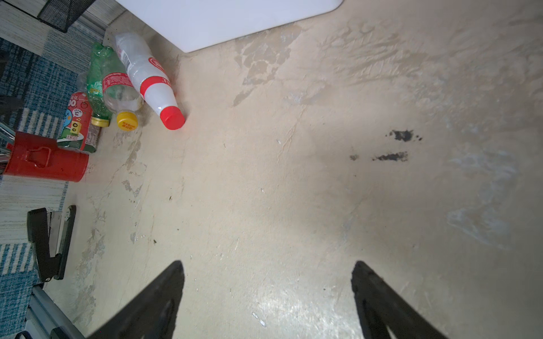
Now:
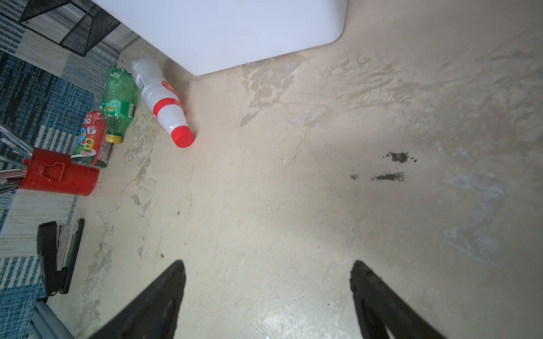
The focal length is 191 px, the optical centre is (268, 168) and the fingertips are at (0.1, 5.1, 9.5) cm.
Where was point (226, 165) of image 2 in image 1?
[218, 147]
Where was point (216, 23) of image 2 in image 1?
out of view
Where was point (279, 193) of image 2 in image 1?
[274, 175]
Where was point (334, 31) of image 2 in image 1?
out of view
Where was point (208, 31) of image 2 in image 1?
out of view
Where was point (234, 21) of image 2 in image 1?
out of view
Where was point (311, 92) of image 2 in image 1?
[309, 67]
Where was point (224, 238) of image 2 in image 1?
[217, 223]
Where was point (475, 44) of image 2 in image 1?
[493, 7]
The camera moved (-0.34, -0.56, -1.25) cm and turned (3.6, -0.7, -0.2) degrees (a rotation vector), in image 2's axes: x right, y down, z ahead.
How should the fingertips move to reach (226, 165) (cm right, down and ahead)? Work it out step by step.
In image 1: (218, 147)
Lens distortion: small
Without the rotation = (218, 147) rotated by (-3.6, 0.7, 0.2) degrees = (221, 159)
Parallax in y = 159 - 165 = -6 px, too small to triangulate
Estimated depth ≈ 26.9 cm
Right of the camera = (x - centre x) * depth / focal length = (226 - 268) * 26.9 / 191 = -5.9 cm
Down from the camera = (y - centre y) * depth / focal length = (165 - 168) * 26.9 / 191 = -0.4 cm
Offset = (right, down, depth) - fingertips = (-5.9, -0.4, 26.9) - (0.1, 5.1, 9.5) = (-6.0, -5.5, 17.4) cm
Would the fingertips close on that exact spot? no
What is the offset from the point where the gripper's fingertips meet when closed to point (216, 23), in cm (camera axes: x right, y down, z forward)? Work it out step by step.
In image 1: out of view, so can't triangulate
Estimated depth ≈ 22.5 cm
Right of the camera ≈ -6.1 cm
Down from the camera ≈ -15.9 cm
Offset = (right, down, depth) - fingertips = (-6.1, -15.9, 22.5) - (0.1, 5.1, 9.5) = (-6.2, -21.0, 13.0) cm
Would the fingertips close on that exact spot? no
